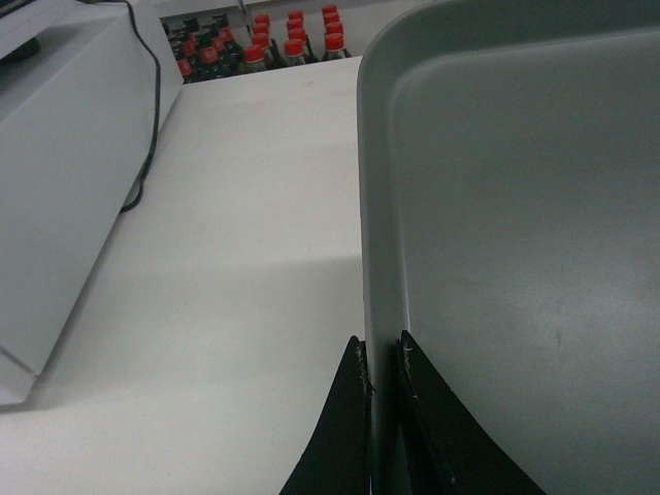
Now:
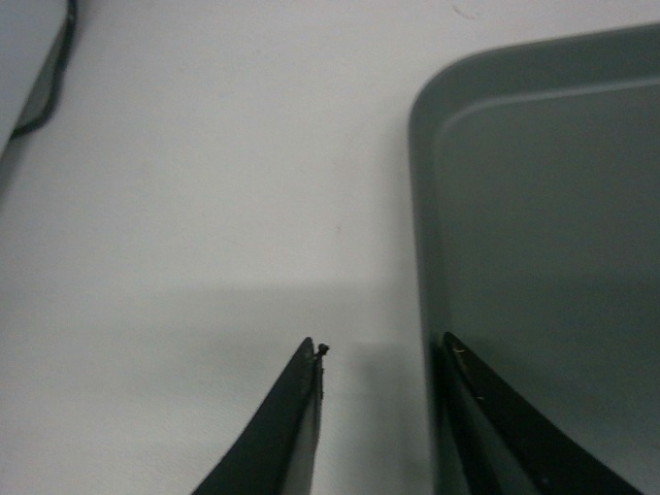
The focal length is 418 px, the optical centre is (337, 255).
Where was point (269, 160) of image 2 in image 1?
[295, 232]
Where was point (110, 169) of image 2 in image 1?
[205, 237]
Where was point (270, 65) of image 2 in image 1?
[294, 189]
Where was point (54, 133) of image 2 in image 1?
[169, 219]
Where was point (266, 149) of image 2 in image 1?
[293, 227]
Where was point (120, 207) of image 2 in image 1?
[212, 254]
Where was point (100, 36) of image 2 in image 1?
[193, 172]
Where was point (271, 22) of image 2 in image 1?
[294, 168]
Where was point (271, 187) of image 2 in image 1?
[297, 244]
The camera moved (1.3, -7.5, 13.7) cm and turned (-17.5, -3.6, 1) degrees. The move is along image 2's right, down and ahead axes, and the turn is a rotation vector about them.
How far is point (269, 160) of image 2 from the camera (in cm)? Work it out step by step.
Match in image 1: (295, 232)
Lens distortion: small
With the camera's turn undone = (295, 232) rotated by (17.5, 3.6, -1) degrees = (318, 98)
Disparity in y = 98 - 160 = -62 px
Pixels from centre = 98 - 255 = -157 px
Depth = (focal length × move down - pixels from centre × move ahead) / disparity = (418 × (-7.5) - (-157) × 13.7) / (-62) = (-3135 - (-2150.9)) / (-62) = -984.1 / (-62) = 15.9 cm
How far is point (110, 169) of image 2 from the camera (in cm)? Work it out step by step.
Match in image 1: (205, 237)
Lens distortion: small
With the camera's turn undone = (205, 237) rotated by (17.5, 3.6, -1) degrees = (225, 107)
Disparity in x = 225 - 110 = 115 px
Pixels from centre = 225 - 337 = -112 px
Depth = (focal length × move right - pixels from centre × move ahead) / disparity = (418 × 1.3 - (-112) × 13.7) / 115 = (543.4 - (-1534.4)) / 115 = 2077.8 / 115 = 18.1 cm
